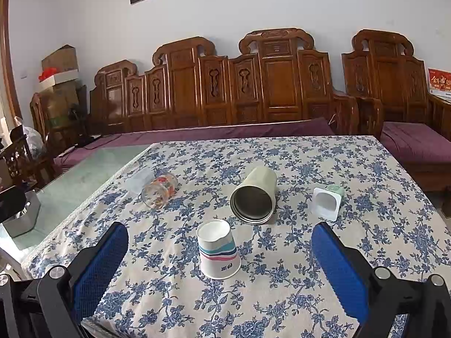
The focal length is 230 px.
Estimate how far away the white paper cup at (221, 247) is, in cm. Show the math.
Real size ~ 5.9 cm
Edges: (199, 255), (235, 243)
Size in the image = sqrt((235 - 199)**2 + (255 - 243)**2) = 38 px
Depth = focal length * real size / size in the image = 230 * 5.9 / 38 = 35.7 cm
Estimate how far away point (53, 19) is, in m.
1.719
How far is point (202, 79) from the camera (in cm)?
157.7
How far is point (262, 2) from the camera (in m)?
1.292
